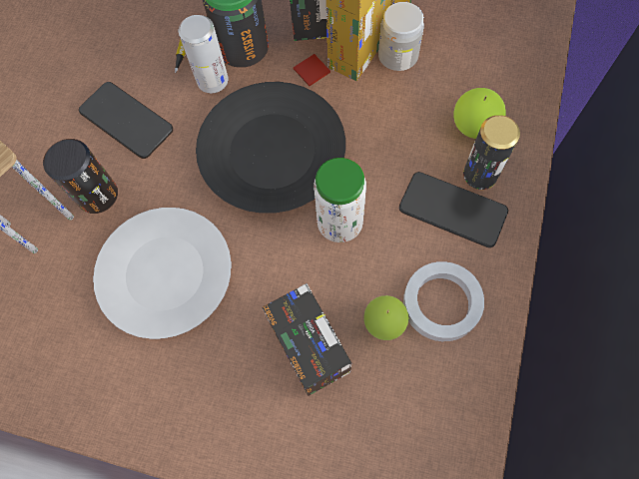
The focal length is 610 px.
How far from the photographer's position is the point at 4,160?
2.513 ft

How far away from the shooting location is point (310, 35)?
41.04 inches

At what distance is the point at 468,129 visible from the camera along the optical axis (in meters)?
0.929

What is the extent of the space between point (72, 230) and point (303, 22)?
1.643 ft

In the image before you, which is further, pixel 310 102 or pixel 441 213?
pixel 310 102

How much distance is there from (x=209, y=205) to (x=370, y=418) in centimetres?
40.1

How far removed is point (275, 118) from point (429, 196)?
282 millimetres

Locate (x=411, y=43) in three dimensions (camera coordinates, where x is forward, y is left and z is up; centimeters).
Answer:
(95.7, -14.5, 30.9)

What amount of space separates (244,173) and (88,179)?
0.758 feet

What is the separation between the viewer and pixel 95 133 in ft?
3.275

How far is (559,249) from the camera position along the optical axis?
129.2 cm

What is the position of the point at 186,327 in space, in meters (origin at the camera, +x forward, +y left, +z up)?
(0.859, 0.188, -0.125)

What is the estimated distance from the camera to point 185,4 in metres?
1.090

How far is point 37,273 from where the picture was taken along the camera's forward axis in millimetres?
912

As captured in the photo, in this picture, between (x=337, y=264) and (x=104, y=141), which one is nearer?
(x=337, y=264)

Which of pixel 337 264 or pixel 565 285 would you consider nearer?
pixel 337 264

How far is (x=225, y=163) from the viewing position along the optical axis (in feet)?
3.156
